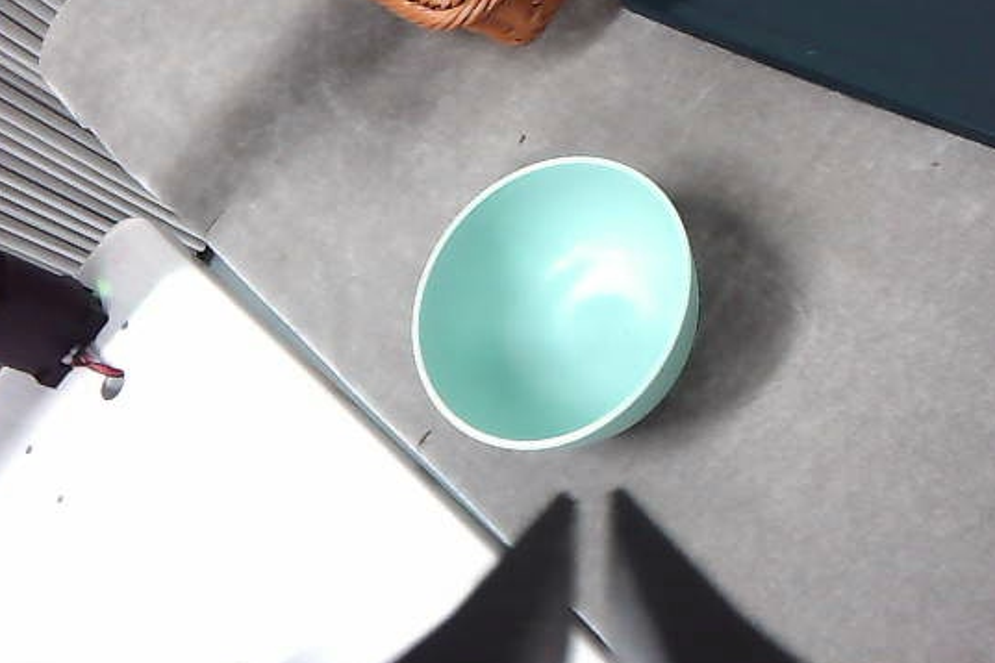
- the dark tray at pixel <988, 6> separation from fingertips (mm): 312
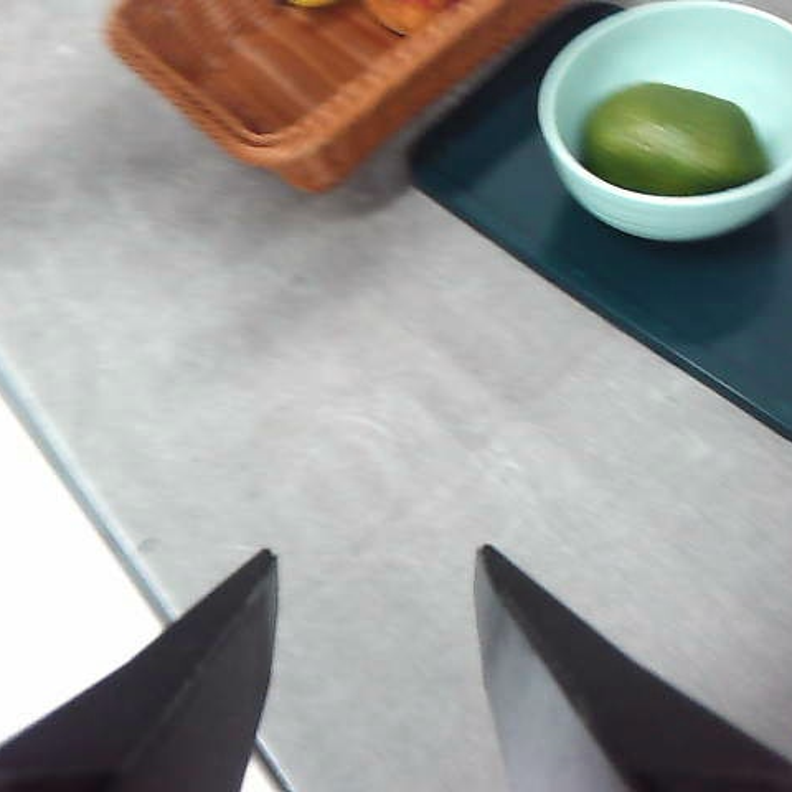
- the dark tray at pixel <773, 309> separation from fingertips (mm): 283
